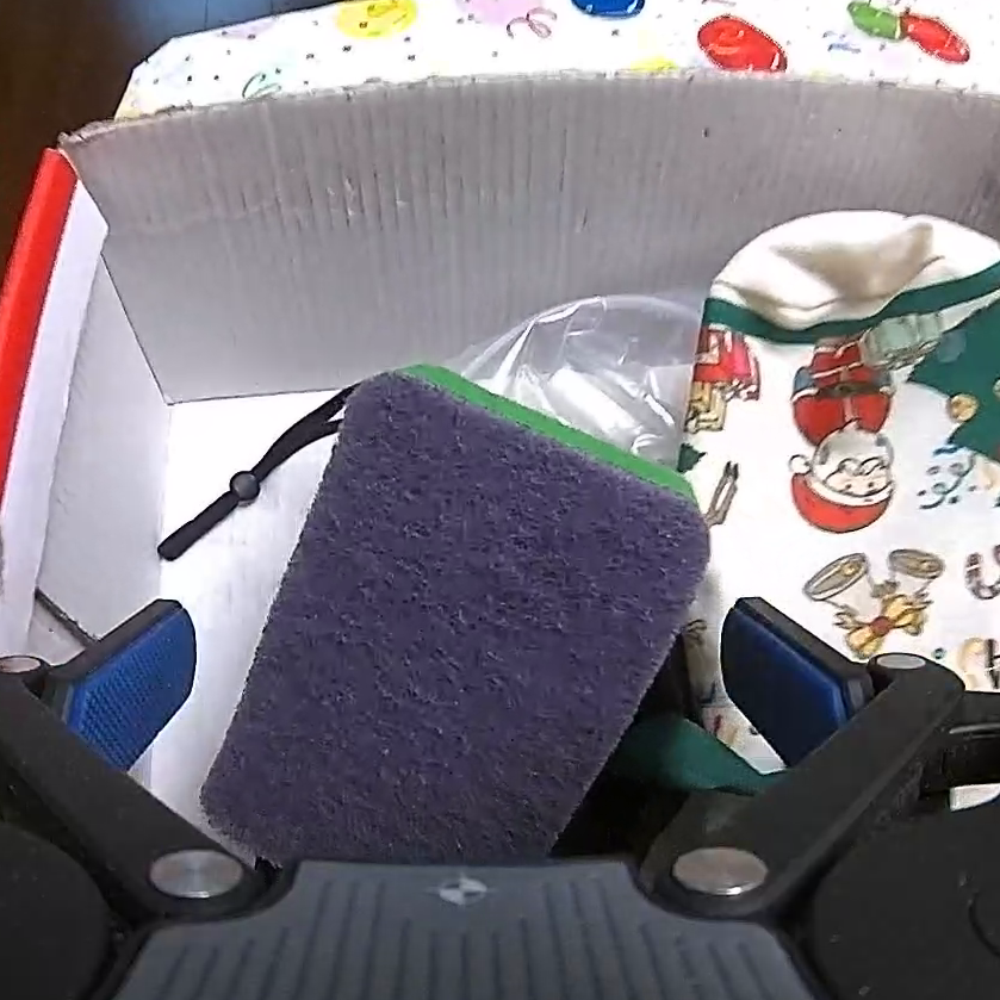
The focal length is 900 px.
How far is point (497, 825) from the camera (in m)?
0.140
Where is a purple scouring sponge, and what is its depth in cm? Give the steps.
Position in the image: (491, 579)
Endpoints: (281, 587), (631, 718)
Size in pixels = sqrt((631 - 281)**2 + (718 - 587)**2) = 374 px
True size ~ 6.5 cm
Distance from the camera = focal length * true size / size in pixels = 900 * 6.5 / 374 = 15.6 cm
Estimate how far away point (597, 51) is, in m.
0.383
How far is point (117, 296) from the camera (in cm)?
22.6
